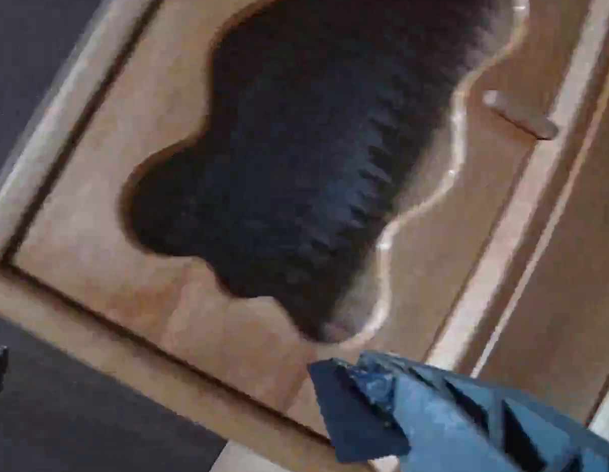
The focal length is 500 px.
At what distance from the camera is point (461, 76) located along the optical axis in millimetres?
267

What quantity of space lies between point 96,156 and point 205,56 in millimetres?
69

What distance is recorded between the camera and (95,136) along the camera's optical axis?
0.679ft

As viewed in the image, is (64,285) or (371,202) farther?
(371,202)

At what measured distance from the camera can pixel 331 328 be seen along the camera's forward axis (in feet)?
0.818

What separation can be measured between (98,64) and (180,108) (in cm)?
4.2

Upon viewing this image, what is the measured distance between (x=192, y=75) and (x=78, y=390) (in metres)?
0.972

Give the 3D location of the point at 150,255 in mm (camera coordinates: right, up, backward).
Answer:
(-67, -9, -212)

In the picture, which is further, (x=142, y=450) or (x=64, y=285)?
(x=142, y=450)

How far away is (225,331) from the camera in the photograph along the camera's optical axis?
21.8cm

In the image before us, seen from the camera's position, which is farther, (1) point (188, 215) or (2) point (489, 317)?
(2) point (489, 317)

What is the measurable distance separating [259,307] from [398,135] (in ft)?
0.367

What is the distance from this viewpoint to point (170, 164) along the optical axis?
0.729 ft

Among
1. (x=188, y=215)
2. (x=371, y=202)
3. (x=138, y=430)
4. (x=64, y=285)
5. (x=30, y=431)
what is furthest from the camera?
(x=138, y=430)

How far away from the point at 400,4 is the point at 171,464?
117.1cm

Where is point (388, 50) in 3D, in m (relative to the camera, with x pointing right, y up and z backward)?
(0.045, 0.094, -0.256)

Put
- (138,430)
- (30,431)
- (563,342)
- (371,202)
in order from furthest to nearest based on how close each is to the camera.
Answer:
(138,430) → (30,431) → (563,342) → (371,202)

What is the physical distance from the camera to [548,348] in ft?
0.925

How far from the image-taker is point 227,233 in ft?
0.757

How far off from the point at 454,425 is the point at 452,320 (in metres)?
0.189

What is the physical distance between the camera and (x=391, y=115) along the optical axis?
25.7 centimetres

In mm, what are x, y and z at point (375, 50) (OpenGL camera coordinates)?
(38, 94, -254)

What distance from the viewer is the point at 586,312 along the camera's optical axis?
29.7cm
